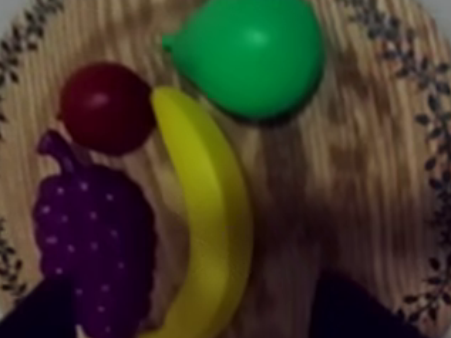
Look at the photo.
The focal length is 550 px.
Operator: Could you tell me the width of the small red fruit near 107,108? Use a full sentence.
Robot: The width across the small red fruit near 107,108 works out to 5.0 cm.
Operator: Please compute the straight-line distance between the small red fruit near 107,108 and the pear near 248,48. Use a full sentence.
Robot: Between the small red fruit near 107,108 and the pear near 248,48, the distance is 8.6 cm.
Operator: Which sits further from the lens, the small red fruit near 107,108 or the pear near 248,48? Use a full sentence.
Robot: Looking at the pear near 248,48 and the small red fruit near 107,108, the one further back is the small red fruit.
